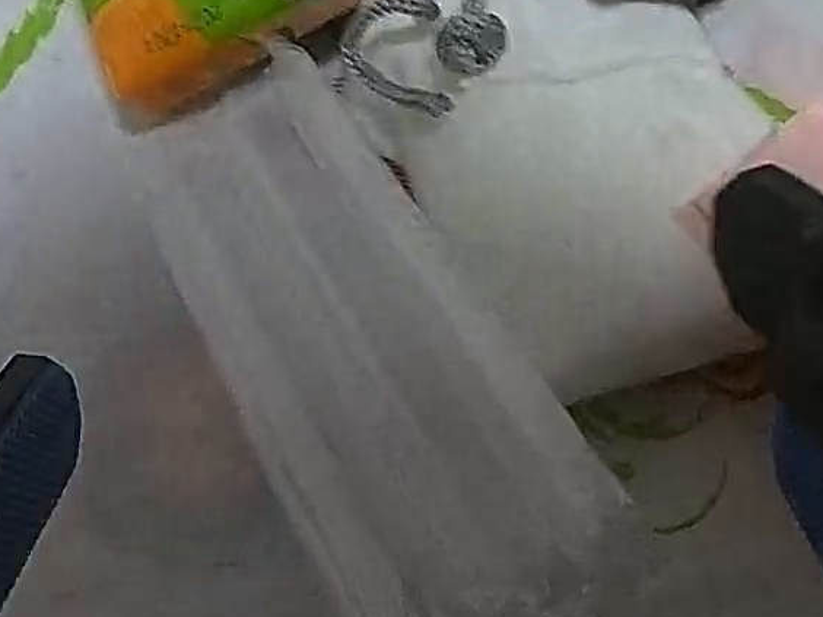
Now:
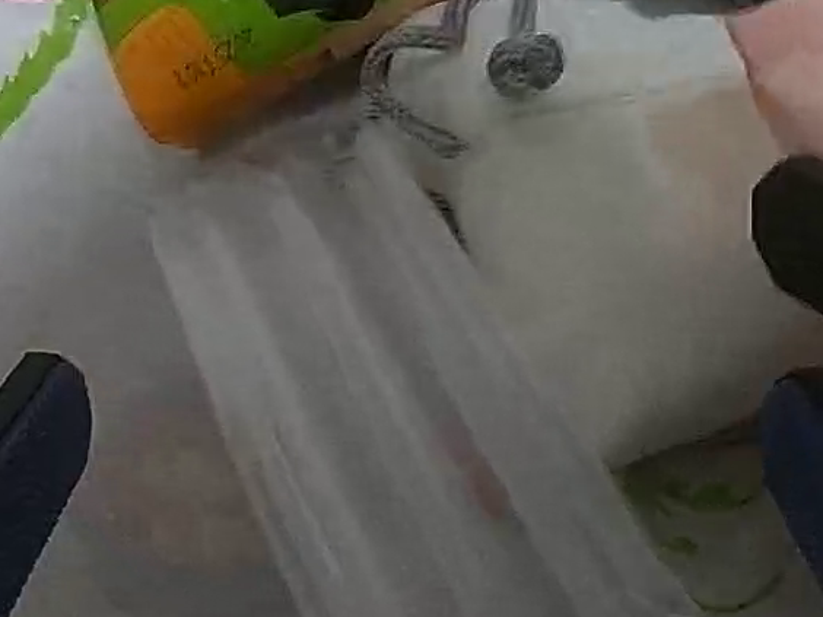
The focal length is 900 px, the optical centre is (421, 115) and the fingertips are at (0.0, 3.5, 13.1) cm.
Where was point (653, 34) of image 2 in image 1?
[601, 19]
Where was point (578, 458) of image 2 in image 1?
[522, 386]
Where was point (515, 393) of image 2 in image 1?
[469, 337]
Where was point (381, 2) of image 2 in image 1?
out of view
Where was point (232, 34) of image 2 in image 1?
[200, 7]
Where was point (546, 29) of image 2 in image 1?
[494, 11]
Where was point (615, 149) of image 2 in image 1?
[561, 122]
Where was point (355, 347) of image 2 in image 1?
[321, 294]
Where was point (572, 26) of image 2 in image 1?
[525, 10]
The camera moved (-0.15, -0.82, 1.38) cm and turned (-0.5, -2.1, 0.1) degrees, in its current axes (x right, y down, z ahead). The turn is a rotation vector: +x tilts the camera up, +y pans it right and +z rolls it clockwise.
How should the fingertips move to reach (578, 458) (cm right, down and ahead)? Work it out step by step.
In image 1: (522, 386)
Lens distortion: too large to triangulate
Depth ≈ 12.1 cm
Right of the camera ≈ 2.3 cm
Down from the camera ≈ 4.9 cm
Offset = (right, down, depth) − fingertips = (2.3, 4.9, 12.1) − (0.0, 3.5, 13.1) = (2.3, 1.4, -1.0) cm
Is that point where the fingertips would close? maybe
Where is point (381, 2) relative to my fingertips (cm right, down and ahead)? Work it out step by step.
In image 1: out of view, so can't triangulate
Depth ≈ 14.8 cm
Right of the camera = (x − centre x) × depth ÷ focal length = (381 − 421) × 14.8 ÷ 900 = -0.7 cm
Down from the camera = (y − centre y) × depth ÷ focal length = (2 − 115) × 14.8 ÷ 900 = -1.9 cm
Offset = (right, down, depth) − fingertips = (-0.7, -1.9, 14.8) − (0.0, 3.5, 13.1) = (-0.7, -5.4, 1.7) cm
Is that point where the fingertips would close? no
